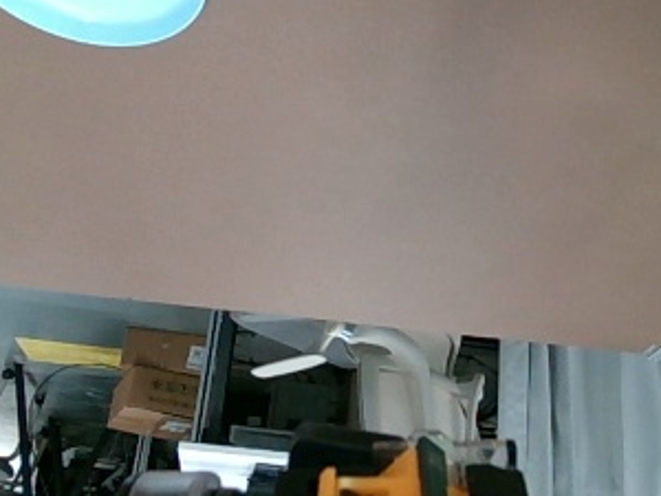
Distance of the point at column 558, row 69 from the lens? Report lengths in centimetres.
70.3 centimetres
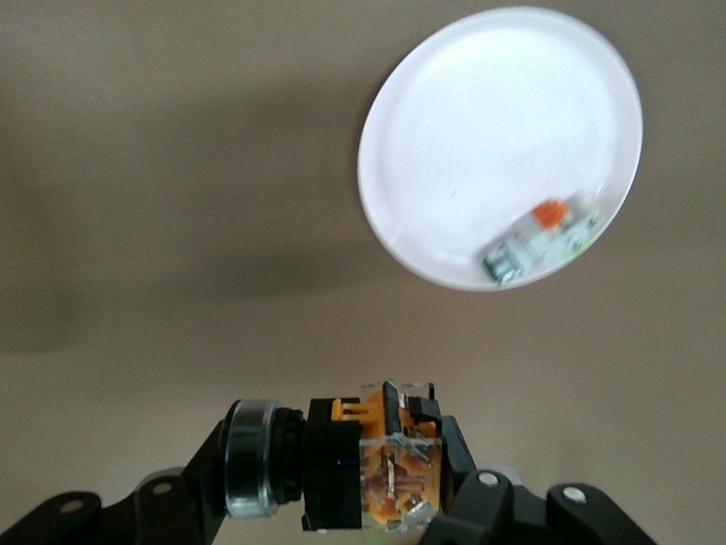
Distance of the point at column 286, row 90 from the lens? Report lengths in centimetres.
29.2 centimetres
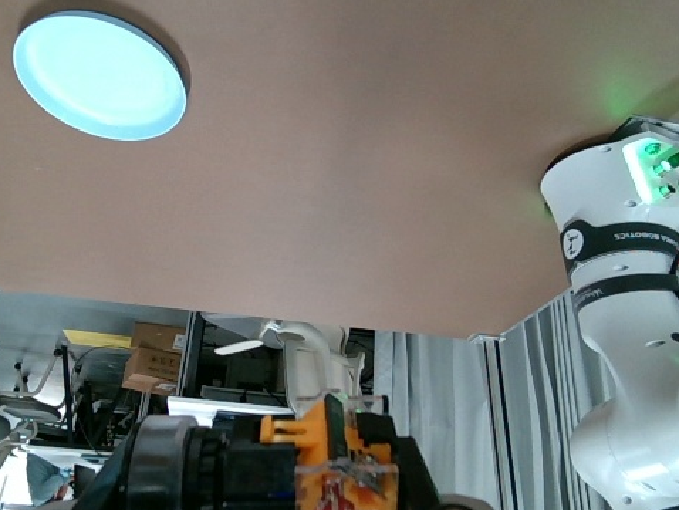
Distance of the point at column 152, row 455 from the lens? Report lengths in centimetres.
12.8 centimetres
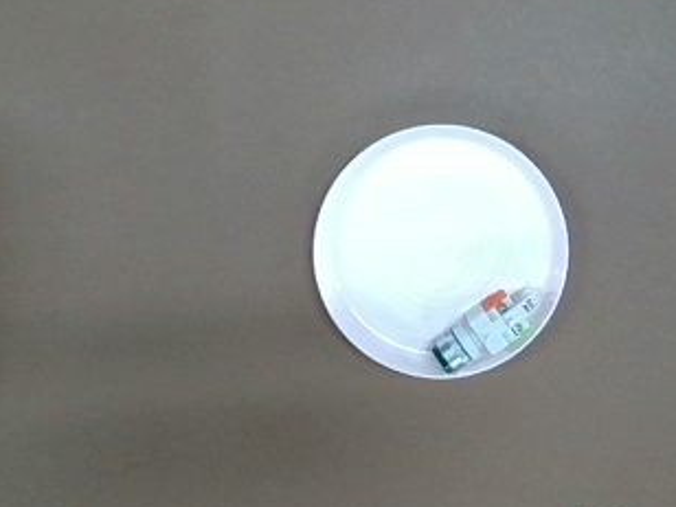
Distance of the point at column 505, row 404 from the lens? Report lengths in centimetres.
63.8 centimetres
